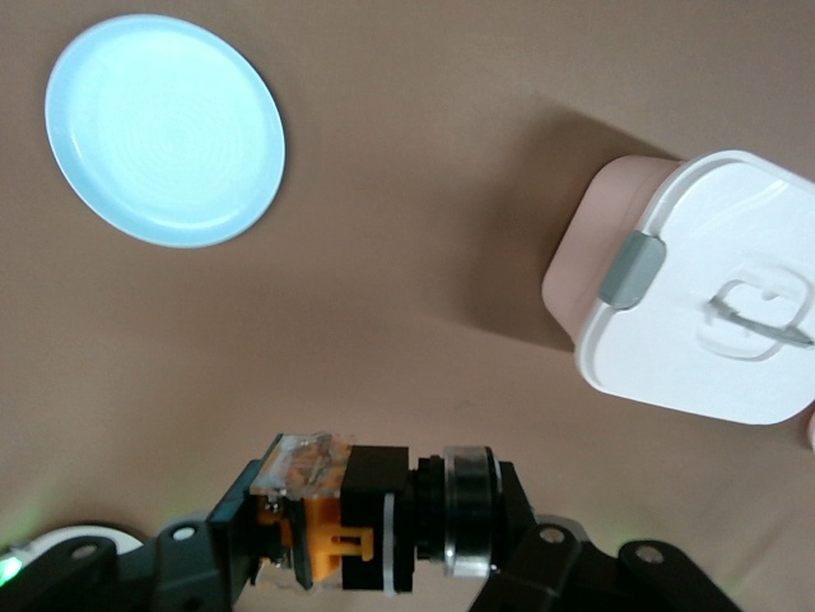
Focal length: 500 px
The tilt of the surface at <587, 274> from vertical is 13 degrees.
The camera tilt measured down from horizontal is 61 degrees.
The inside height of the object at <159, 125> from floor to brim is 0.012 m.
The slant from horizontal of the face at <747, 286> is 0 degrees.
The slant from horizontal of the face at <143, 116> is 1 degree.
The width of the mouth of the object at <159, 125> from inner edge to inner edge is 0.174 m.
